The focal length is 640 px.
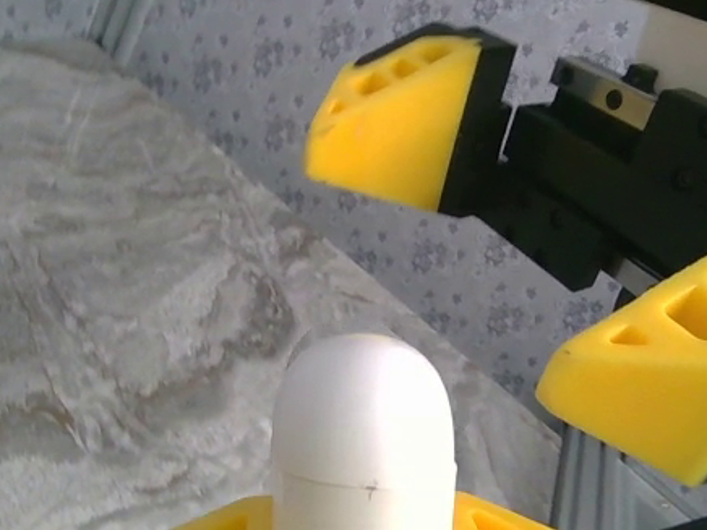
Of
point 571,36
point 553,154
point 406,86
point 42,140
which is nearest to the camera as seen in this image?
point 406,86

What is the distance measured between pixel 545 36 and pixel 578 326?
312 millimetres

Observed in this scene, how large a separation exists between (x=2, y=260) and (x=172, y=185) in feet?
0.688

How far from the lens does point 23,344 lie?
401 mm

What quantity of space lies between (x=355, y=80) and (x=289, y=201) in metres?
0.612

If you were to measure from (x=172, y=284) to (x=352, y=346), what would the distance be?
47.1 cm

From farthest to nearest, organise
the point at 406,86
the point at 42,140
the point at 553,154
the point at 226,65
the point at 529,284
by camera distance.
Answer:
the point at 226,65
the point at 529,284
the point at 42,140
the point at 553,154
the point at 406,86

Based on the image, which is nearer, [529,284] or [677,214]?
[677,214]

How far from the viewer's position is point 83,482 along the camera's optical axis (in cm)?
35.6

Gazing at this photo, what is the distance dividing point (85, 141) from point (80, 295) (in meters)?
0.203

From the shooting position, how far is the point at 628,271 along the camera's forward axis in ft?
0.651

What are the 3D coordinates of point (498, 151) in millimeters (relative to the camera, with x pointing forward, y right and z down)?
(226, 51, -40)

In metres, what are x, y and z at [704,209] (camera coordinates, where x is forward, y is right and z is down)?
(0.169, 0.093, -0.014)

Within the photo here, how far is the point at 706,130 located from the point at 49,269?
42.9 centimetres

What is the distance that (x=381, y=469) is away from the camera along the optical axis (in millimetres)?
64

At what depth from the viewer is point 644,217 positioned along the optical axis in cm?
18.5

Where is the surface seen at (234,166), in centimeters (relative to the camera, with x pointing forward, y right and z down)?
(72.0, -13.4, -11.0)

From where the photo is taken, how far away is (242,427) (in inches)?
17.79

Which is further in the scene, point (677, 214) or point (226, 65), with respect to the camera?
point (226, 65)

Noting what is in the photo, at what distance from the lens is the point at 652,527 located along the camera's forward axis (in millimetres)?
661

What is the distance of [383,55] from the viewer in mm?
200

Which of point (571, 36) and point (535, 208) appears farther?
point (571, 36)

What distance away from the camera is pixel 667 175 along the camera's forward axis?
0.176m
